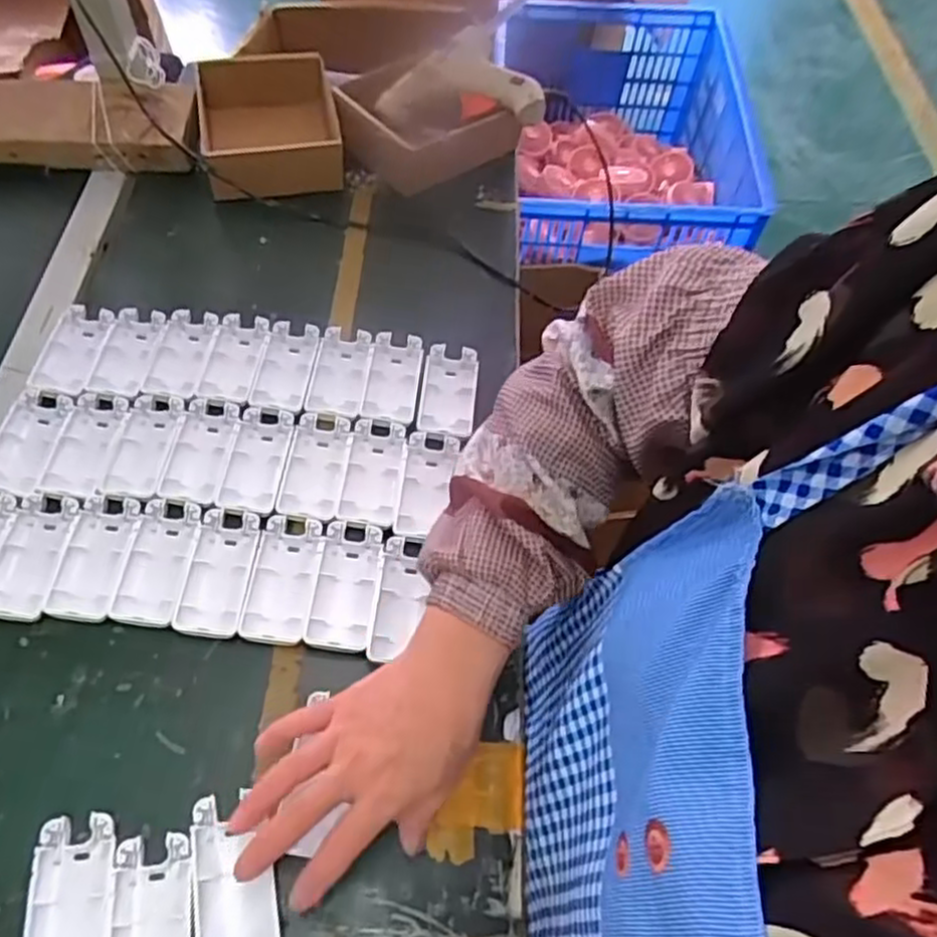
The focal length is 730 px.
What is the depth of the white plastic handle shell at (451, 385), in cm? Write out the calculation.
Opposite edges: (463, 346), (452, 436)
Actual span ~ 7.7 cm
Span in the image = sqrt((463 - 452)**2 + (436 - 346)**2) = 91 px
Depth = focal length * actual span / span in the image = 730 * 7.7 / 91 = 61.8 cm
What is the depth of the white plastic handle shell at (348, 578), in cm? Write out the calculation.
Opposite edges: (361, 523), (334, 651)
Actual span ~ 9.4 cm
Span in the image = sqrt((361 - 334)**2 + (651 - 523)**2) = 131 px
Depth = focal length * actual span / span in the image = 730 * 9.4 / 131 = 52.4 cm
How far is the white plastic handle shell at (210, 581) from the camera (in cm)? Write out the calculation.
Opposite edges: (240, 510), (202, 636)
Actual span ~ 9.5 cm
Span in the image = sqrt((240 - 202)**2 + (636 - 510)**2) = 132 px
Depth = focal length * actual span / span in the image = 730 * 9.5 / 132 = 52.5 cm
